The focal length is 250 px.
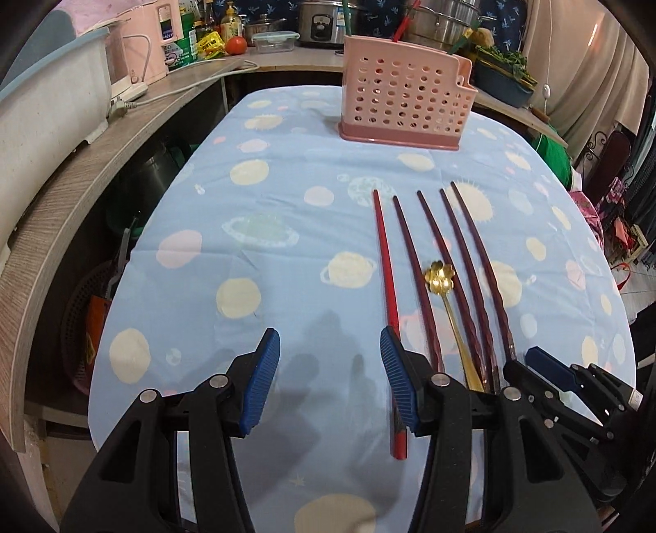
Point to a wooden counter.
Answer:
(82, 172)

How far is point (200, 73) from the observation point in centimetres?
36.1

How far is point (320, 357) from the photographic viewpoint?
16.1 centimetres

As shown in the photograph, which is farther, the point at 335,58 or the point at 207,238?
the point at 335,58

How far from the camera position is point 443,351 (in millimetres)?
164

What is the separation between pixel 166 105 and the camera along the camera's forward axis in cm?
25.7

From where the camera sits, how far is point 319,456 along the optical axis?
0.408 ft

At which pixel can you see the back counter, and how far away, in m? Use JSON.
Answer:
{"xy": [287, 66], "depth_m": 0.463}

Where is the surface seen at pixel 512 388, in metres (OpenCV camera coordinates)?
(0.063, 0.042, 0.062)

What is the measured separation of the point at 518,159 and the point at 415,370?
0.49 m

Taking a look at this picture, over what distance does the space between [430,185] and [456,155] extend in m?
0.11

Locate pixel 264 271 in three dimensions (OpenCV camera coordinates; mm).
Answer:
(-51, 4, 195)

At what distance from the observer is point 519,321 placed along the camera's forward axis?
0.580ft

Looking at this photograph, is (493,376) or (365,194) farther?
(365,194)

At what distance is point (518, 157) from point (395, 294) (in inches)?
16.72

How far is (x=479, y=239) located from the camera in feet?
0.72

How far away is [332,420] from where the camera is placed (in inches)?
5.45

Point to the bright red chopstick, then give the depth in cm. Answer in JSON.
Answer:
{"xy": [389, 287], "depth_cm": 19.0}

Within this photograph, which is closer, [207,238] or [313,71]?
[207,238]
